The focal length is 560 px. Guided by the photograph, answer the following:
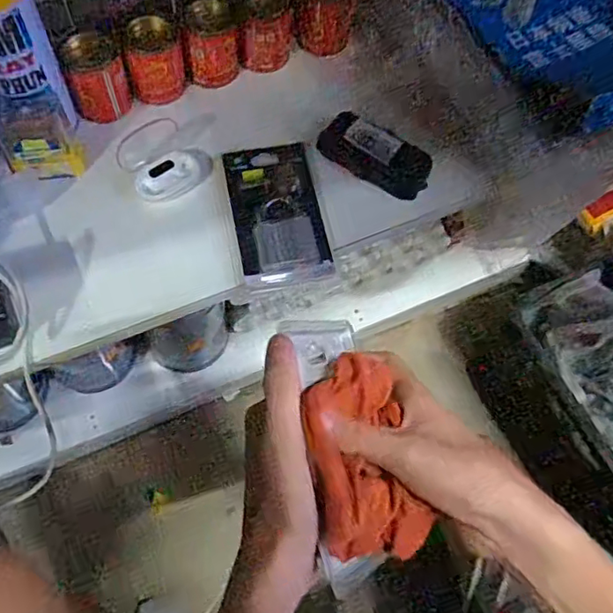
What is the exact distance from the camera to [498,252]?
2.787ft

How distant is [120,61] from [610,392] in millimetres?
640

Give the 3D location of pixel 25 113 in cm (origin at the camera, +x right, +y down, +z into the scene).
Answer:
(-24.0, -16.5, 46.4)

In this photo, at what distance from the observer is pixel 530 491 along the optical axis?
32.0 centimetres

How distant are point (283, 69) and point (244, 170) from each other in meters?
0.150

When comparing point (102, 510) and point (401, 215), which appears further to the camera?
point (102, 510)

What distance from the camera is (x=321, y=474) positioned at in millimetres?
318

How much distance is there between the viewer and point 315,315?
812 millimetres

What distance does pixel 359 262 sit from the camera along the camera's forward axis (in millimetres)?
757

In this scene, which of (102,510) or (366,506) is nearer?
(366,506)

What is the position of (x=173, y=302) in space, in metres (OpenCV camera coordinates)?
(-0.118, -0.004, 0.491)

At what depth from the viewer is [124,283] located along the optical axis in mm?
490

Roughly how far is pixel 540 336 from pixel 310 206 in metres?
0.340

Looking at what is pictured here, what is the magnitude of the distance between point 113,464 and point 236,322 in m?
0.248

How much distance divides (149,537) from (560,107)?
740 millimetres

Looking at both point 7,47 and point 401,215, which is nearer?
point 7,47

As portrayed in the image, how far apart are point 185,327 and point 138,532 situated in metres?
0.271

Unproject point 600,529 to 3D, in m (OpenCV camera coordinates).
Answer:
(0.336, 0.257, 0.677)

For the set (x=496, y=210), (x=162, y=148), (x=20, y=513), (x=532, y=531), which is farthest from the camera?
(x=496, y=210)

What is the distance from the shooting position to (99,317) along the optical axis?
18.72 inches

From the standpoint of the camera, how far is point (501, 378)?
0.761m

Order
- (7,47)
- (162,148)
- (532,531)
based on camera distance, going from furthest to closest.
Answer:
(162,148)
(7,47)
(532,531)

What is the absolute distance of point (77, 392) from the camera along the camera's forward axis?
2.377 feet
